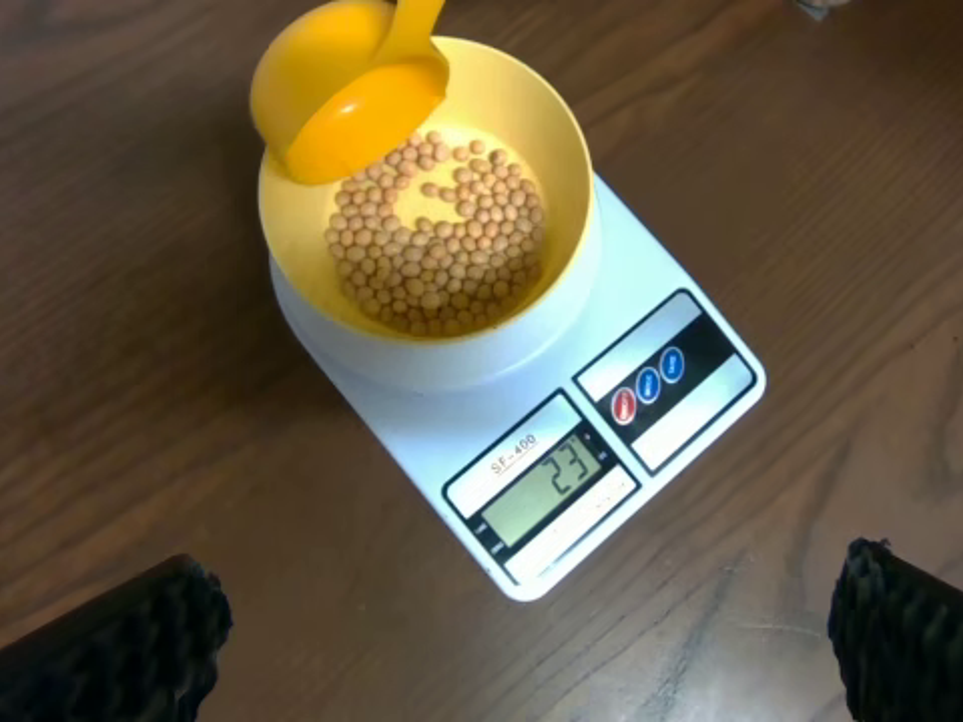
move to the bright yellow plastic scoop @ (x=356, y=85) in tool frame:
left 5.5 cm / up 6.0 cm / forward 15.3 cm
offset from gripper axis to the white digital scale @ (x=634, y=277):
right 4.7 cm / down 2.4 cm
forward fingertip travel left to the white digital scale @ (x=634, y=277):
21.1 cm
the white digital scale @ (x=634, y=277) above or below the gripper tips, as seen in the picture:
above
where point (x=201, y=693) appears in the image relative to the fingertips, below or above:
below
